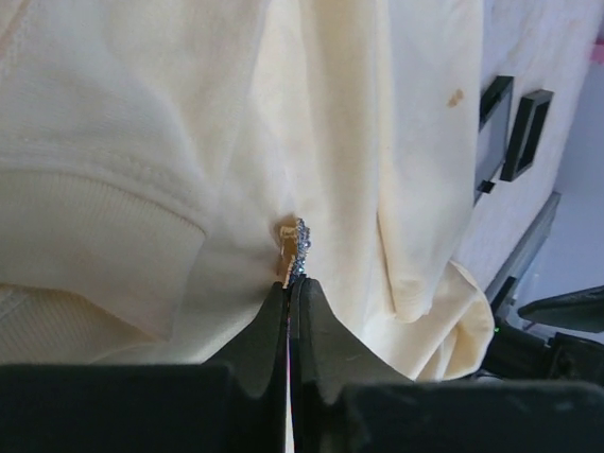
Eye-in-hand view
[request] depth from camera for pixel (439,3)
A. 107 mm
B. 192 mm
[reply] B.
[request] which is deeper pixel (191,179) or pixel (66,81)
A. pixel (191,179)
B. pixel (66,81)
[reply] A.
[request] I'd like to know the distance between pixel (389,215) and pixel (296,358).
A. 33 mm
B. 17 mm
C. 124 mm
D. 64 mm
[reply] C.
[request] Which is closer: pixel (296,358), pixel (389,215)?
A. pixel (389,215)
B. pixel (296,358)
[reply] B.
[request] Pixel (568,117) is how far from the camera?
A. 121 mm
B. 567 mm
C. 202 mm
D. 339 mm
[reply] B.
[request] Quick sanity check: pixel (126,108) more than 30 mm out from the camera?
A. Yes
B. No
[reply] A.
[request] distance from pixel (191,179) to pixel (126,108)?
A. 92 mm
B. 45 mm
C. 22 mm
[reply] C.
